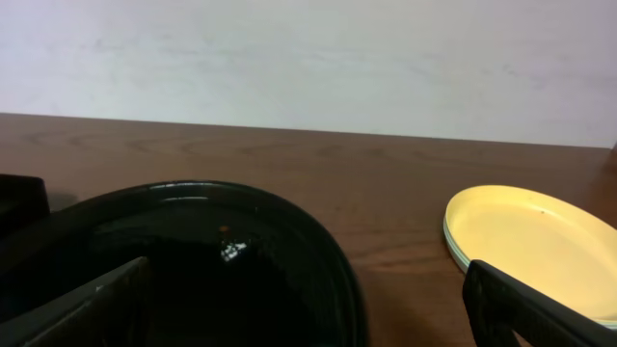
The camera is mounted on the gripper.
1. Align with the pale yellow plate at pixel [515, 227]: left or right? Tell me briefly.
Right, I think.
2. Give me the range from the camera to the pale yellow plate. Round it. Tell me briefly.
Maybe 37 centimetres.
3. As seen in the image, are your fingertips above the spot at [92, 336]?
Yes.
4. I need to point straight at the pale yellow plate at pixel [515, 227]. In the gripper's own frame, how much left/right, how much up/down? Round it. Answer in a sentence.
Shift 25 centimetres right and 14 centimetres down.
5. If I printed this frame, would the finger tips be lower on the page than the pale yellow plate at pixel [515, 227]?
Yes.
